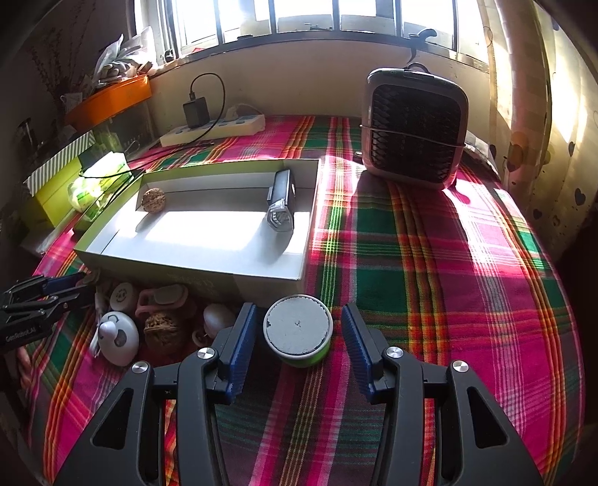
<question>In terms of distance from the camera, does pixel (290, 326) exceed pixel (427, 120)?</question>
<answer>No</answer>
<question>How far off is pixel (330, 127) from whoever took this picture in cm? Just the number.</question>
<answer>40.7</answer>
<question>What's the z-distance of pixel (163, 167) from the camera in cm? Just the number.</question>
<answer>34.6</answer>
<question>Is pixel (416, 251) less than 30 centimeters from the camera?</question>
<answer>Yes</answer>
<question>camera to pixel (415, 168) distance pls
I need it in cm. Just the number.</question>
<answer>21.5</answer>
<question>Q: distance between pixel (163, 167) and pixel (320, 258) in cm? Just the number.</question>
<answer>34.9</answer>
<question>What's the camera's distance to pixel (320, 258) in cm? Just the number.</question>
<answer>17.6</answer>
